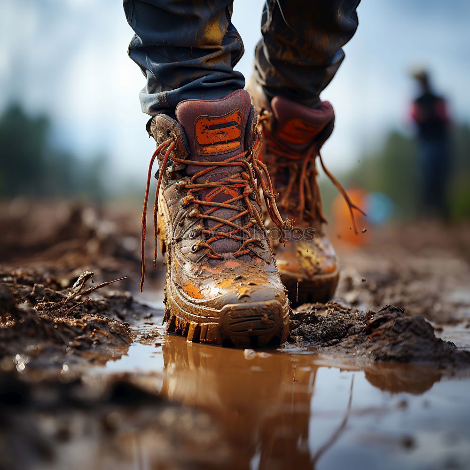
What's the as-the-crow-flies distance from the surface at (x=284, y=108) to the muddy hiking boot at (x=216, y=225)?
(A) 0.212 m
(B) 0.334 m
(A)

Guess how far the boot tongue at (x=215, y=146) is from the lens.
(A) 0.732 m
(B) 0.489 m
(A)

What depth would a depth sensor at the camera report for the muddy hiking boot at (x=216, y=225)?
(A) 1.464 m
(B) 0.351 m
(C) 0.717 m
(D) 2.987 m
(C)

What is the distance between the camera and the boot sole at (x=224, y=318)?
(A) 0.660 m
(B) 0.325 m
(A)

Quick sanity check: the surface at (x=284, y=108) more than 0.7 m out from the camera?
(A) No
(B) Yes
(B)

i need the depth for the surface at (x=381, y=359)
(A) 2.454 m
(B) 1.563 m
(C) 0.995 m
(D) 0.634 m
(D)

How far is the surface at (x=334, y=23) from me, looking through this camera?
(A) 0.569 m
(B) 0.838 m
(C) 1.234 m
(D) 1.817 m
(B)

What is the distance between the camera and the surface at (x=340, y=390)?
(A) 0.570 m
(B) 0.357 m
(A)

